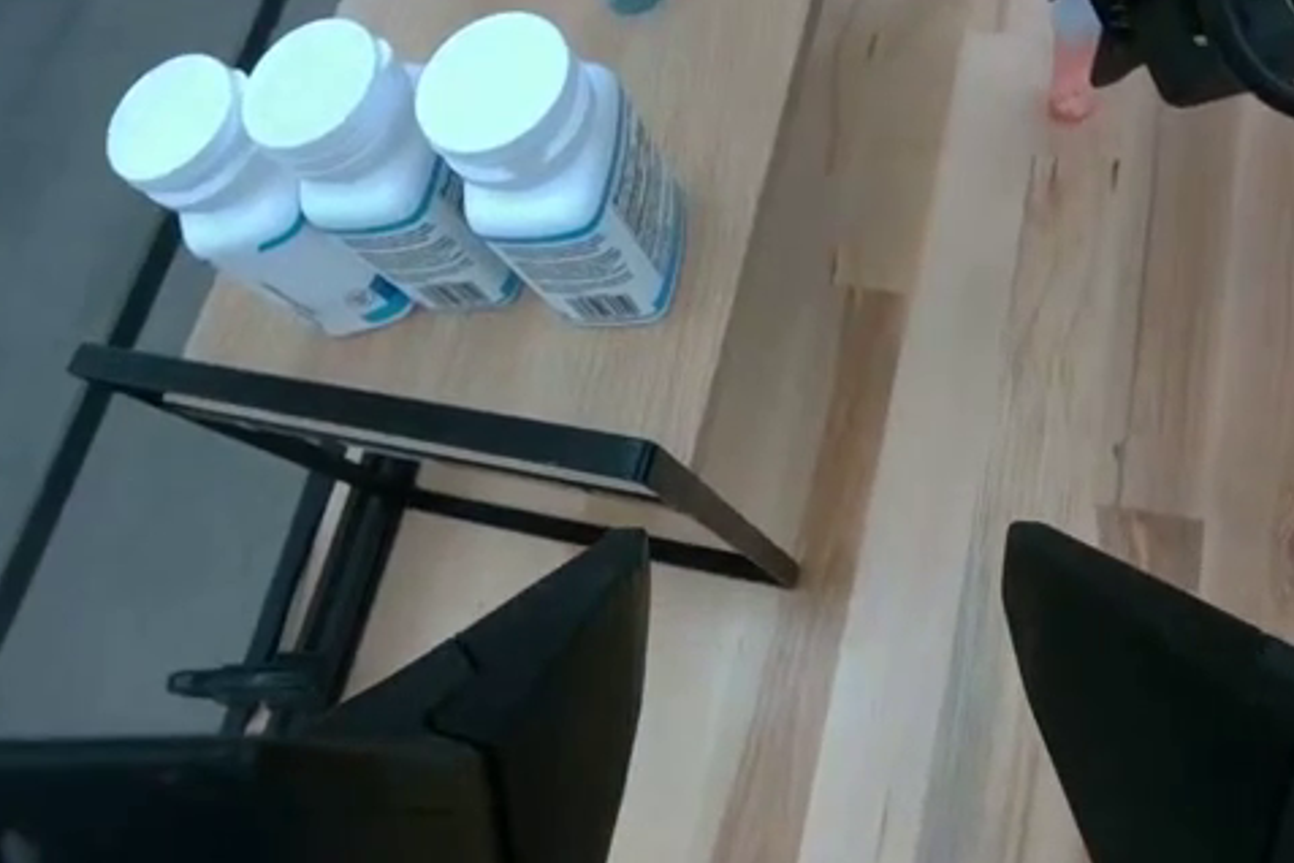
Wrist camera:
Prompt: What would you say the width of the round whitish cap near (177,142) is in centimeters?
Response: 3.8

